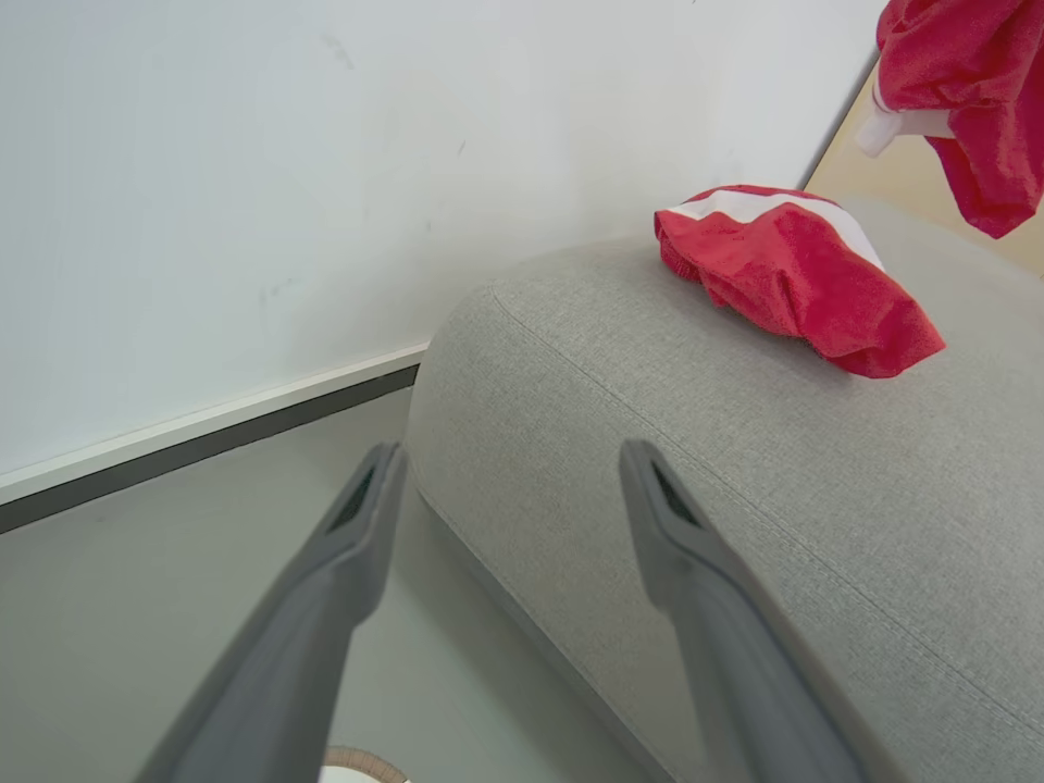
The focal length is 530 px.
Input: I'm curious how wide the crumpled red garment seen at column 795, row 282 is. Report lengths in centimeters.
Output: Around 10.5 cm.
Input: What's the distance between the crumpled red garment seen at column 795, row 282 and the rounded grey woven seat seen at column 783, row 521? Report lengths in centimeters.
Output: Around 17.0 cm.
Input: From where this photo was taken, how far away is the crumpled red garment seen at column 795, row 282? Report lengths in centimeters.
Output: Around 37.3 cm.
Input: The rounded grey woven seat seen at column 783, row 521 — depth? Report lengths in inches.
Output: Around 12.8 in.
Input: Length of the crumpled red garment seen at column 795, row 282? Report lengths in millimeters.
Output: Around 228 mm.
